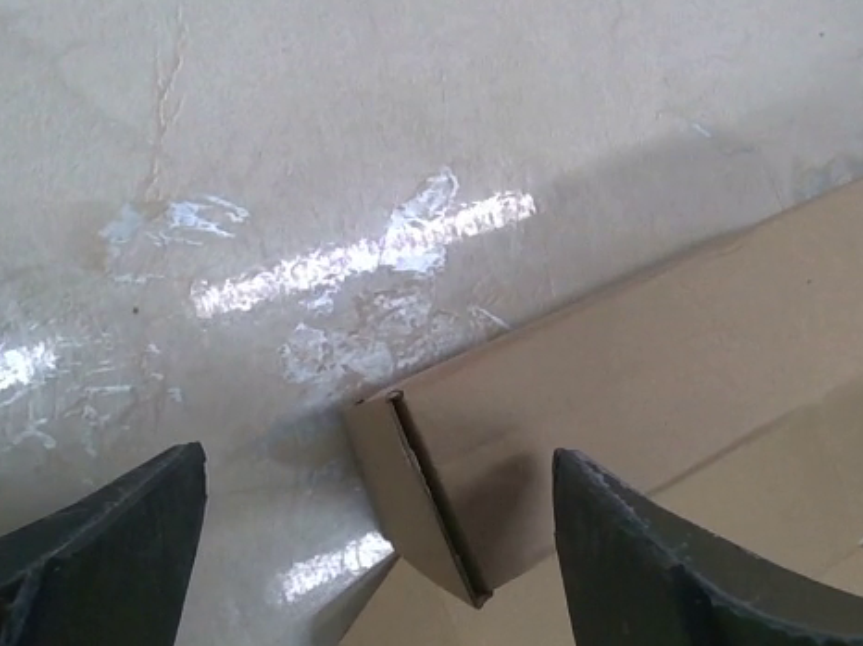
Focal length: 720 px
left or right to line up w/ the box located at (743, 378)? Right
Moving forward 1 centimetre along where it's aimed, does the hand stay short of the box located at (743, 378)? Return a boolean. True
